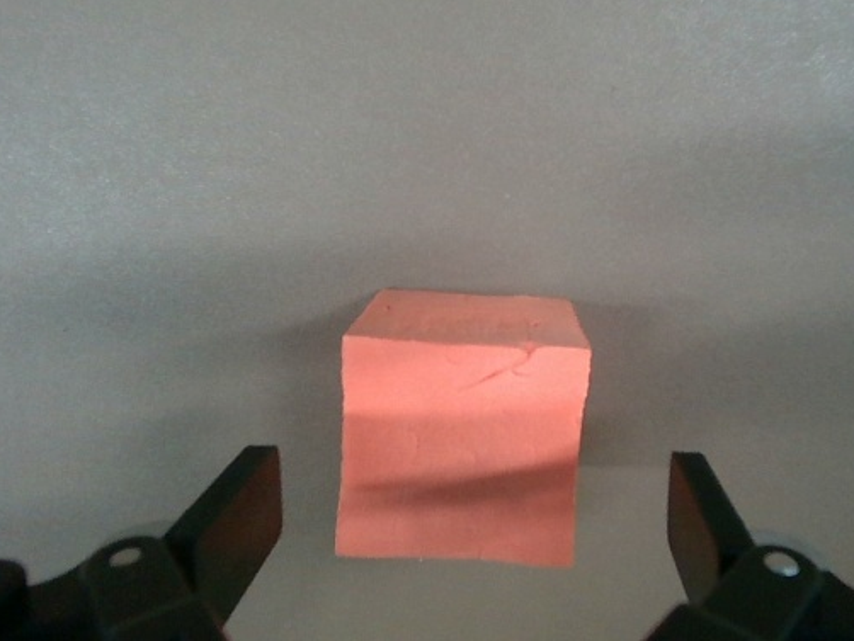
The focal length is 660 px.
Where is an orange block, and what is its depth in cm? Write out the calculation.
Pixel: (465, 386)
Opposite edges: (343, 421), (578, 433)
Apparent span = √((578 - 343)² + (433 - 421)²) = 235 px
Physical span ≈ 6.0 cm
Depth = focal length · physical span / apparent span = 660 · 6.0 / 235 = 16.9 cm
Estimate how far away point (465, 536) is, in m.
0.171
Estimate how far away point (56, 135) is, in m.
0.209
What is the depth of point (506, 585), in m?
0.229
